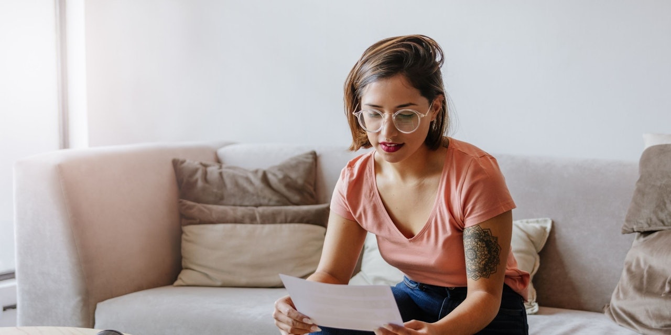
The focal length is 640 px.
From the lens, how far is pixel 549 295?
2006 mm

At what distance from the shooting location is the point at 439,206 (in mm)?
1386

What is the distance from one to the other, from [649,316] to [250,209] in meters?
1.30

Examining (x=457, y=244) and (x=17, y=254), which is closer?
(x=457, y=244)

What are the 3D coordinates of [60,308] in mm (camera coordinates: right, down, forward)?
(-873, 445, 2021)

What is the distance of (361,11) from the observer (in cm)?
260

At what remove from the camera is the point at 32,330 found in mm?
1417

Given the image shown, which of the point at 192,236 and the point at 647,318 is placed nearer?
the point at 647,318

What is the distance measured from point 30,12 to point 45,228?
1.38 metres

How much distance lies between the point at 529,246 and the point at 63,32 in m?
2.37

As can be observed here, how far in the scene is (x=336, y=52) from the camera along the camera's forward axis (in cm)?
266

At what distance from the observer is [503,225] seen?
131 centimetres

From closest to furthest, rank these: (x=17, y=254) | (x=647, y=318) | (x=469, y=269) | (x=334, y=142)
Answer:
(x=469, y=269), (x=647, y=318), (x=17, y=254), (x=334, y=142)

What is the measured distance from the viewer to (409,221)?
1.46m

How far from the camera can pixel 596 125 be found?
7.34 ft

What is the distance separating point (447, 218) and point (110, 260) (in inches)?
48.4

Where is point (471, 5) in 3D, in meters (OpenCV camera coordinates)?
(0.51, -0.61, 2.40)

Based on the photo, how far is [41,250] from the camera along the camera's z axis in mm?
2020

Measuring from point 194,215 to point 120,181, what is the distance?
0.91ft

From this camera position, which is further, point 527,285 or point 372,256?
point 372,256

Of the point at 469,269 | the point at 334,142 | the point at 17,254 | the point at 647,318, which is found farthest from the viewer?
the point at 334,142

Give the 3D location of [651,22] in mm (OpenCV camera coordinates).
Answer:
(1053, -484, 2127)

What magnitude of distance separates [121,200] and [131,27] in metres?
1.21
